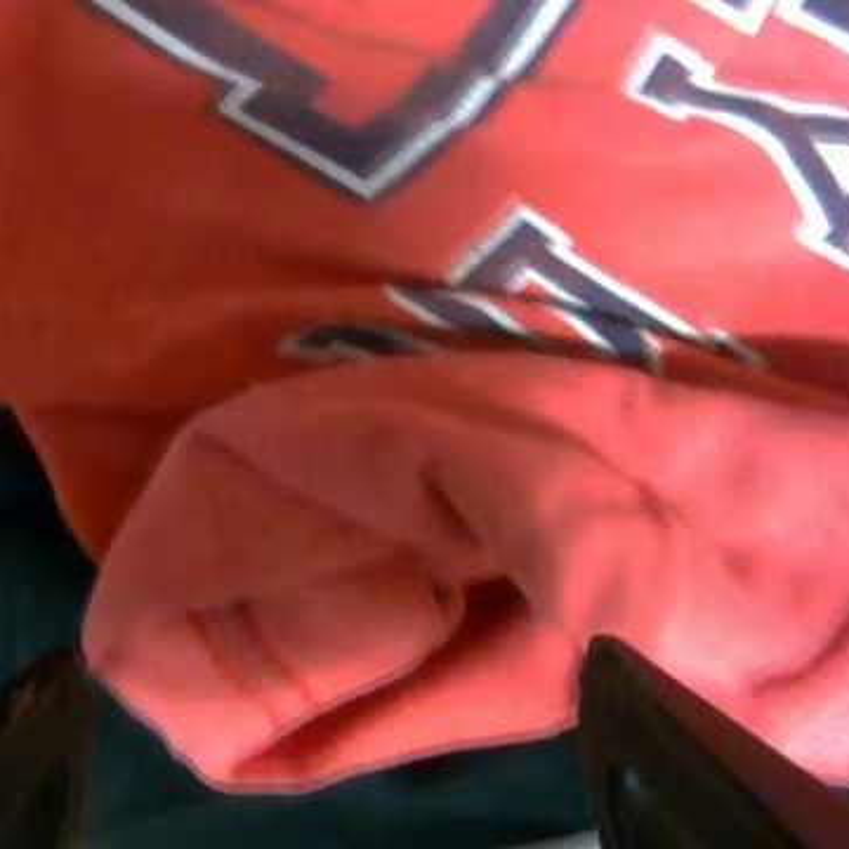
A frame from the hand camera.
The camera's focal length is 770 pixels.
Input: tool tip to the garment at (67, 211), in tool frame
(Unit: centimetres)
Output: Left by 4.4 centimetres, up by 5.0 centimetres, forward by 5.9 centimetres.
